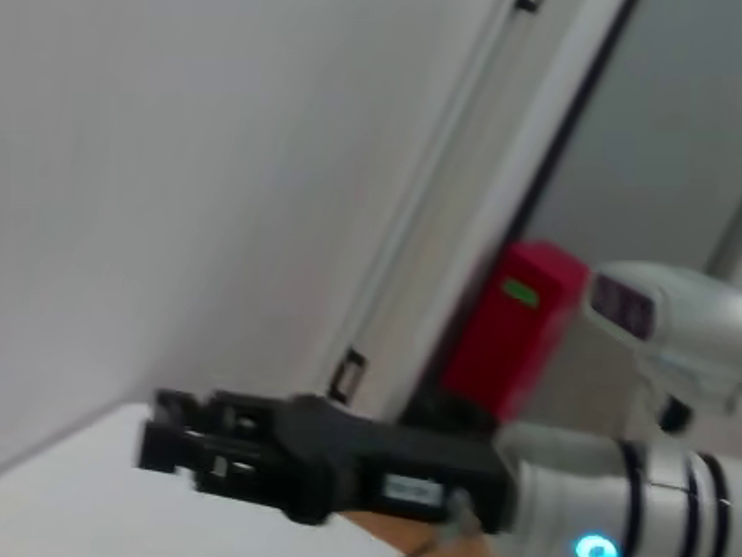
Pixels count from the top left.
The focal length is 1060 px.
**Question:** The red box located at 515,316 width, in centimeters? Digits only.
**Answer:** 22.7

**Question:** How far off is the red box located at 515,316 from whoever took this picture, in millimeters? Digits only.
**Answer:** 2590

